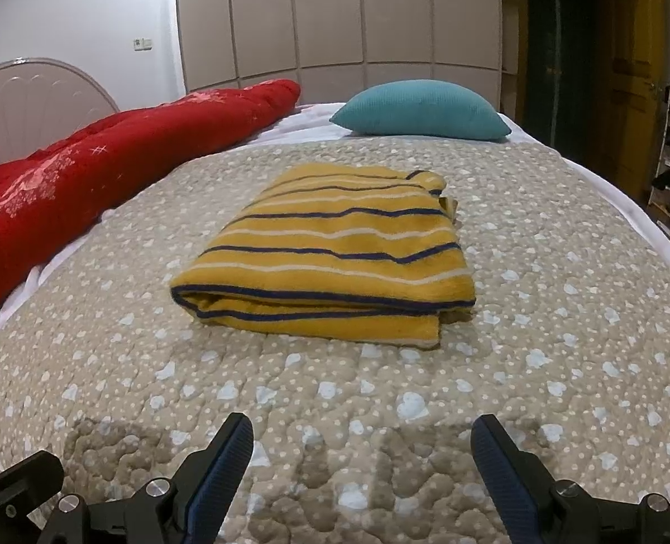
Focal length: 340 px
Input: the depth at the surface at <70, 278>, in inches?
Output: about 14 inches
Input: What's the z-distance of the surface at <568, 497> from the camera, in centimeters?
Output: about 5 centimeters
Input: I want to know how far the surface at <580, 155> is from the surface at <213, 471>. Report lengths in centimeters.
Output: about 365 centimeters
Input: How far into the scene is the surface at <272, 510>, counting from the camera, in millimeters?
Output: about 134 millimeters
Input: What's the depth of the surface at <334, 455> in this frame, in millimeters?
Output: about 155 millimeters
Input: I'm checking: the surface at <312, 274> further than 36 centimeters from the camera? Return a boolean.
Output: false
